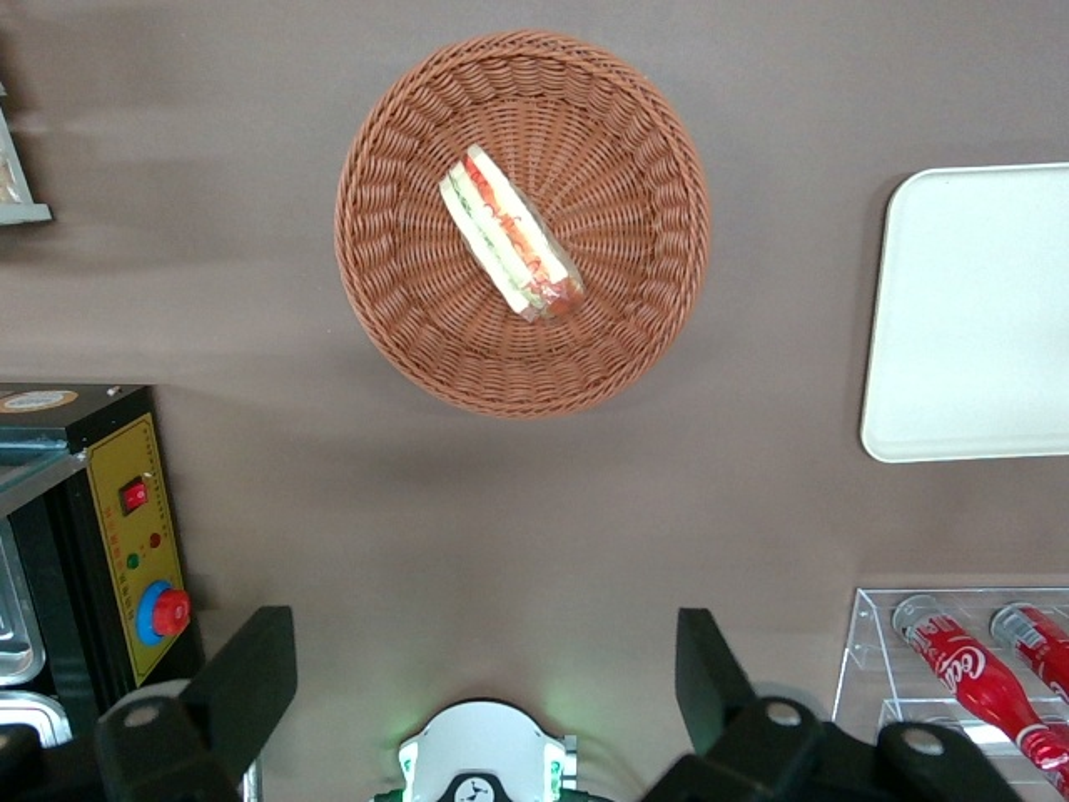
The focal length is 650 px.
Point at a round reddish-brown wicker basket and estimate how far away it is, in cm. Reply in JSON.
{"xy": [418, 301], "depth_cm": 56.2}
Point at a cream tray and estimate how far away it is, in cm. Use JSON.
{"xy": [986, 318], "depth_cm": 58.1}
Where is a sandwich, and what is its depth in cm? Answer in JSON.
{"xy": [510, 234], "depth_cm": 46.1}
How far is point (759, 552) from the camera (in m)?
0.659
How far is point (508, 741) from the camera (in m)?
0.671
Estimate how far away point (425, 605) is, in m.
0.677
